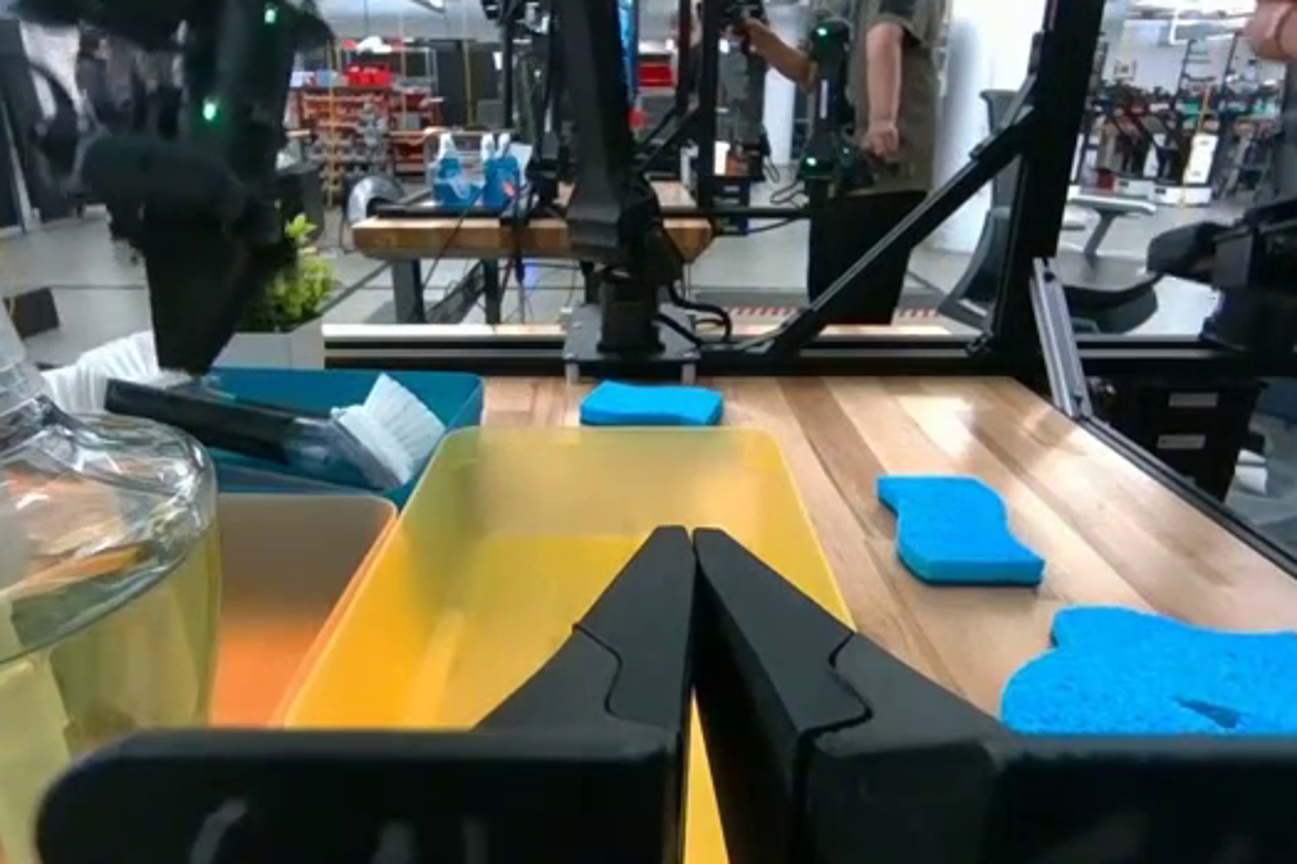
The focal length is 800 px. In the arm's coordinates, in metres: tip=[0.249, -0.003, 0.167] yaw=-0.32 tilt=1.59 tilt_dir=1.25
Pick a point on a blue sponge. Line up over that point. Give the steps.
Blue sponge: pixel (1147, 674)
Going straight down, the gripper lands: below the picture
Offset right in the picture ≈ 0.220 m
Offset up in the picture ≈ 0.203 m
Picture right, in the arm's axes = (cos(yaw), sin(yaw)) = (cos(-0.32), sin(-0.32)) = (0.949, -0.315)
Picture up, in the arm's axes = (-sin(yaw), cos(yaw)) = (0.315, 0.949)
Move = offset right × picture right + offset up × picture up = 0.220 × (0.949, -0.315) + 0.203 × (0.315, 0.949) = (0.273, 0.123) m
Goal = tip + move = (0.249, -0.003) + (0.273, 0.123) = (0.522, 0.120) m
Length of the move = √(0.273² + 0.123²) = 0.299 m
Lined up already (within 0.02 m)? 0.299 ≥ 0.02, so no
